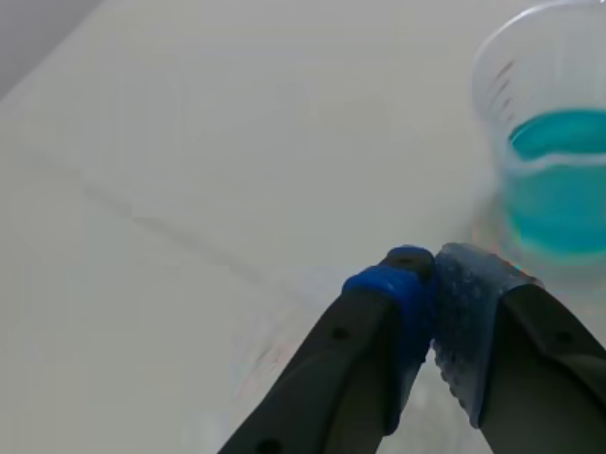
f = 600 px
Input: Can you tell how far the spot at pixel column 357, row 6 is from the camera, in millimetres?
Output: About 420 millimeters.
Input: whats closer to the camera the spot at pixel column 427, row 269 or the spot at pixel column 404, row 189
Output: The spot at pixel column 427, row 269.
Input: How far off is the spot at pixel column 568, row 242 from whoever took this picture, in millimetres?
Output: About 271 millimeters.
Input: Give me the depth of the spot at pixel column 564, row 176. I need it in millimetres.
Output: About 238 millimeters.
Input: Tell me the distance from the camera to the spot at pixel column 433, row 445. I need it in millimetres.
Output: About 242 millimeters.
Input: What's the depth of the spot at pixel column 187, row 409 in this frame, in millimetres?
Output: About 287 millimeters.
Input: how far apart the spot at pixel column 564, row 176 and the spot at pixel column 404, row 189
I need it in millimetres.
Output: About 96 millimeters.
